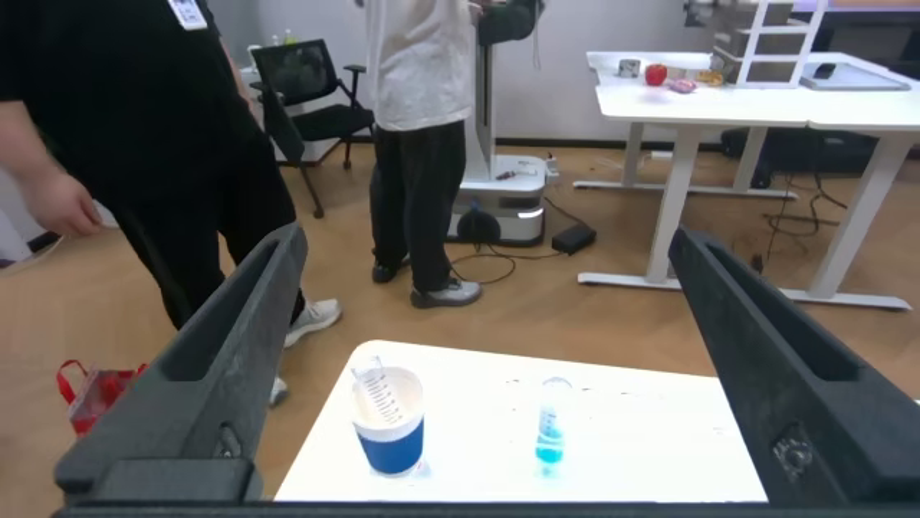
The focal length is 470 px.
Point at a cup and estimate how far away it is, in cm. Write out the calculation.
Pixel: (391, 436)
Endpoints: (388, 367), (388, 474)
Size in pixels = 474 - 367 = 107 px
Real size: about 10.2 cm
Distance = focal length * real size / size in pixels = 470 * 10.2 / 107 = 44.8 cm
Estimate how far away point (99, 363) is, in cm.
161.2
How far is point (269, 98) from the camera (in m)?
2.16
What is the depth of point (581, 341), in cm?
162.2
